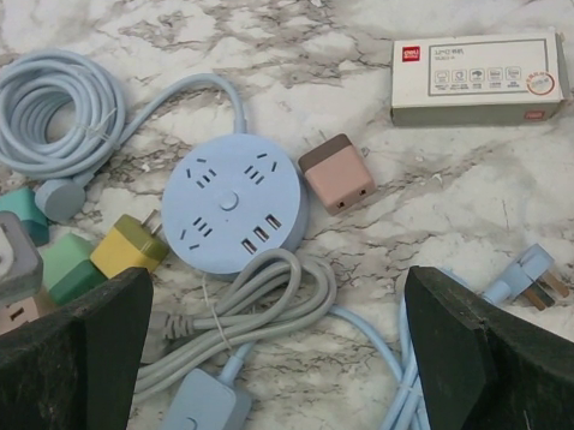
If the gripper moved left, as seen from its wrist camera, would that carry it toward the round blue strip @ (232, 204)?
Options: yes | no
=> yes
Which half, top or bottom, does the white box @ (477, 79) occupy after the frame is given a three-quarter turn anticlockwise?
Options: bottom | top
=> bottom
